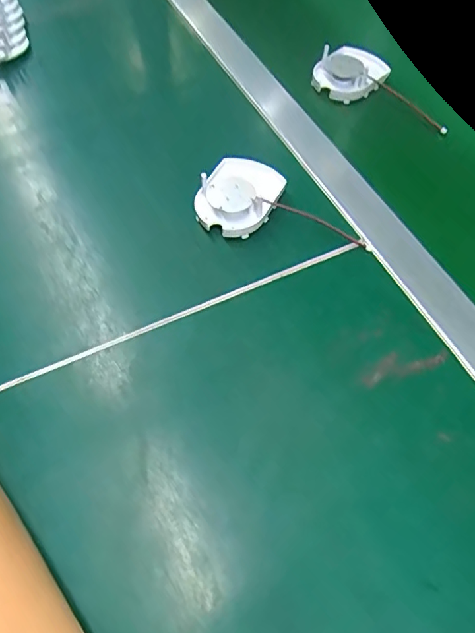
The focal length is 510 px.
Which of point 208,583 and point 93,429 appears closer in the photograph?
point 208,583

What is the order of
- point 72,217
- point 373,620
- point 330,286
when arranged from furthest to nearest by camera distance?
point 72,217 > point 330,286 > point 373,620

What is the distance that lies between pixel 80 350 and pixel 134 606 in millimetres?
166

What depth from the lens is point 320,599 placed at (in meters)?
0.279

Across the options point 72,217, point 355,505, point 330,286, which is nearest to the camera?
point 355,505

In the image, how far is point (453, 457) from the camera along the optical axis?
0.316 m

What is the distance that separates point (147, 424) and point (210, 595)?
0.107 m

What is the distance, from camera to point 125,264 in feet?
1.337

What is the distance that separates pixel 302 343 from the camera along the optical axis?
0.355m

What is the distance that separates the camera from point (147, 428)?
328 mm

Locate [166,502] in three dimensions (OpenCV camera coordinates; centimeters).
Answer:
(-4.2, 11.1, 30.5)

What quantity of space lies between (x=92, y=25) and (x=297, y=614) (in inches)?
22.68

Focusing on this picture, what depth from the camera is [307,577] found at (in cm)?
28.4

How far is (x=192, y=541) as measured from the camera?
29.6cm

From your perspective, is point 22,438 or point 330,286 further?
point 330,286

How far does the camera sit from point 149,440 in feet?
1.064

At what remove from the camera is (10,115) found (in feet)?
1.696

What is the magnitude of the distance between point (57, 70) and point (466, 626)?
0.555 metres

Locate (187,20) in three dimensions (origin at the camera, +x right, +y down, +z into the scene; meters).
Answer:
(-0.059, -0.345, 0.591)

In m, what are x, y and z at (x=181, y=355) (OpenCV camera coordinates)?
(-0.039, 0.027, 0.348)

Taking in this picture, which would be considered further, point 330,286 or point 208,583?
point 330,286

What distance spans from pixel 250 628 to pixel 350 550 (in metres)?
0.069

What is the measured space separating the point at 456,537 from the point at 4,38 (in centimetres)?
59.9
